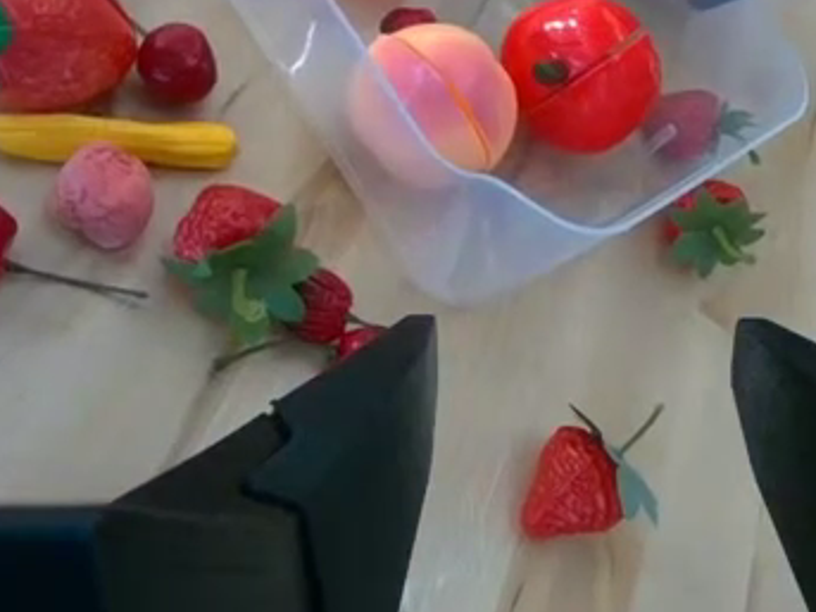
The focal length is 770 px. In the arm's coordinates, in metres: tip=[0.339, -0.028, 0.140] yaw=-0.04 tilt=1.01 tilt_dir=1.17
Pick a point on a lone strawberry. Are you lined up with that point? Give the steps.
Lone strawberry: at (579, 479)
Going straight down, the gripper lands at: (316, 520)
Gap right in the image ≈ 0.067 m
Gap up in the image ≈ 0.013 m
Image right, in the arm's axes = (cos(yaw), sin(yaw)) = (cos(-0.04), sin(-0.04)) = (0.999, -0.040)
Image up, in the arm's axes = (-sin(yaw), cos(yaw)) = (0.040, 0.999)
Move = gap right × image right + gap up × image up = 0.067 × (0.999, -0.040) + 0.013 × (0.040, 0.999) = (0.067, 0.010) m
Goal = tip + move = (0.339, -0.028) + (0.067, 0.010) = (0.406, -0.018) m
Distance to move = √(0.067² + 0.010²) = 0.068 m
Lined up (within 0.02 m)? 0.068 ≥ 0.02, so no
